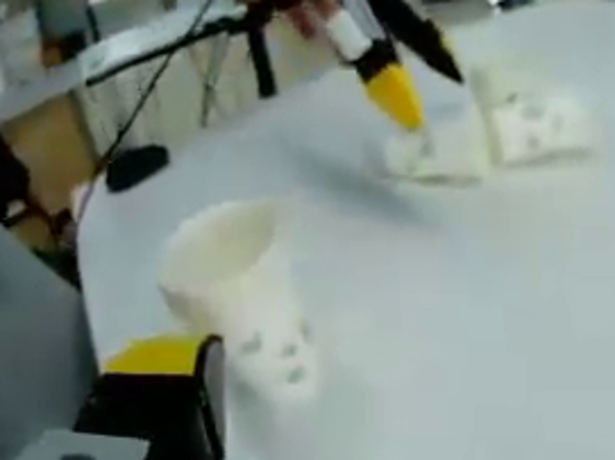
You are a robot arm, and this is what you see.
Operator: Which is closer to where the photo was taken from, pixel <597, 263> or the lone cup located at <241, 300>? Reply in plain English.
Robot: Looking at pixel <597, 263> and the lone cup located at <241, 300>, what sits nearer the lens is the lone cup located at <241, 300>.
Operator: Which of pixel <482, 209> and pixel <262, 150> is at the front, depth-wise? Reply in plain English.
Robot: Pixel <482, 209> and pixel <262, 150> differ in depth, and the closer of them is pixel <482, 209>.
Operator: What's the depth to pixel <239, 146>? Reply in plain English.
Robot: From the lens, pixel <239, 146> is about 24.3 in away.
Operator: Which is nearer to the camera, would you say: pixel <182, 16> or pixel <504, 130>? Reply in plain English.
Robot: Comparing how far pixel <182, 16> and pixel <504, 130> are from the camera, the nearer is pixel <504, 130>.
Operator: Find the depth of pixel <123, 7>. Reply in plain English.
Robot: The z-distance from the camera to pixel <123, 7> is 195.4 in.
